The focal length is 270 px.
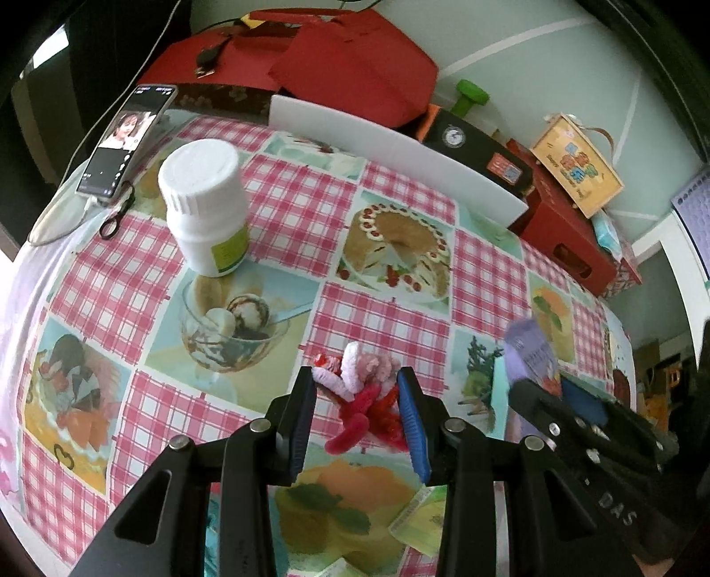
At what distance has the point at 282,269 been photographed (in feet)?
0.727

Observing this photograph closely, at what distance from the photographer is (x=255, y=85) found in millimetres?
277

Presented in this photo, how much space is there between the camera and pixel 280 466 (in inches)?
2.46

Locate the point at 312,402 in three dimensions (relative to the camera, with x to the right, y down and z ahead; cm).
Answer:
(-1.7, 3.9, 10.4)

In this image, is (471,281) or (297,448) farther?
(471,281)

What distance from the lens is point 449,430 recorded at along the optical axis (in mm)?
71

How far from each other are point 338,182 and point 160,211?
18.9 cm

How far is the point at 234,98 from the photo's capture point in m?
0.374

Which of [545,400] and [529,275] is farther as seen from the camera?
[529,275]

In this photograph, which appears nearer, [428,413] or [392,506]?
[428,413]

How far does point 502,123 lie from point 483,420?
628mm

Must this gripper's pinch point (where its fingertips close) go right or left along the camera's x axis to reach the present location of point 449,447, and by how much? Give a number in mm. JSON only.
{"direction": "right", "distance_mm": 28}

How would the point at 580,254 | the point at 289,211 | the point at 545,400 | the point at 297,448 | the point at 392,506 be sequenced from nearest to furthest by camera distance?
the point at 297,448 < the point at 545,400 < the point at 392,506 < the point at 289,211 < the point at 580,254

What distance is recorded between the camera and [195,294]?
192 mm

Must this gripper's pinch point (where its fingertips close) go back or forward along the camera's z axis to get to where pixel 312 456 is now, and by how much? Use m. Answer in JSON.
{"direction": "forward", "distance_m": 0.040}

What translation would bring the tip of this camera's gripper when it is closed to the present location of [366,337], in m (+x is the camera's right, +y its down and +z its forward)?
(0.011, -0.009, 0.089)

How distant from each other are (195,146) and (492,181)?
0.366 meters

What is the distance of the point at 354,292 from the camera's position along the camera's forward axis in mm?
232

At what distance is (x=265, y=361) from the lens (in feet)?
0.621

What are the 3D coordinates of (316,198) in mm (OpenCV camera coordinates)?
(-38, -107, 257)

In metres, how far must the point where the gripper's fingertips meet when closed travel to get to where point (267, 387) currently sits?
0.084

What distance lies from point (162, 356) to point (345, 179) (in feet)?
0.816

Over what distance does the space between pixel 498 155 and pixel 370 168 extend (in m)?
0.189

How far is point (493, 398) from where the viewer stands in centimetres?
22.1

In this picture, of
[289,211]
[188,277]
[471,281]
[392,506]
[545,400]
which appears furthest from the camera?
[471,281]

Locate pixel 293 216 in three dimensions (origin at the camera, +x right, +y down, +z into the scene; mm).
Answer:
(-58, -84, 244)

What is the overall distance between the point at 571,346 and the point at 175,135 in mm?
609
